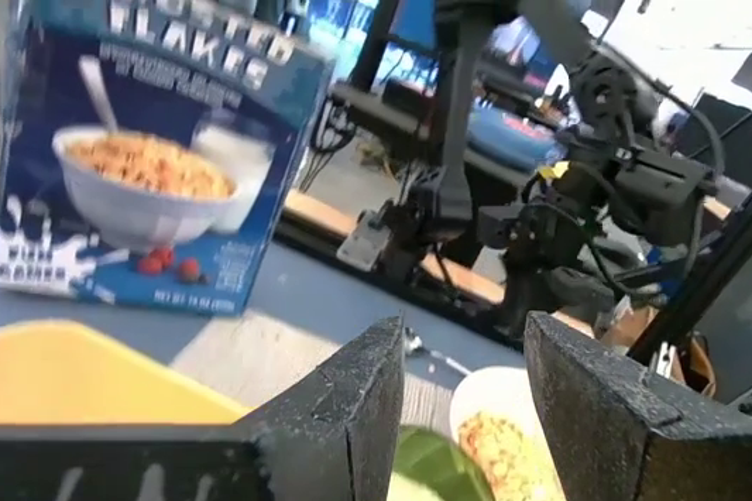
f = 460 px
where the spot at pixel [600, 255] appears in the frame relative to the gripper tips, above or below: above
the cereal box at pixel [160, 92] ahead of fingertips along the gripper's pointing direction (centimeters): 27.2
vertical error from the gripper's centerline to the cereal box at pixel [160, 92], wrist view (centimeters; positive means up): 5.7
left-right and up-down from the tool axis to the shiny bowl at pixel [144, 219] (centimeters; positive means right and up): (-24.6, -4.3)
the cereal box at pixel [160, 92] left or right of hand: left
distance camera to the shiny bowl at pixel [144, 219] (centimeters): 37.9
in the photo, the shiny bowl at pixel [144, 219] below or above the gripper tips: above
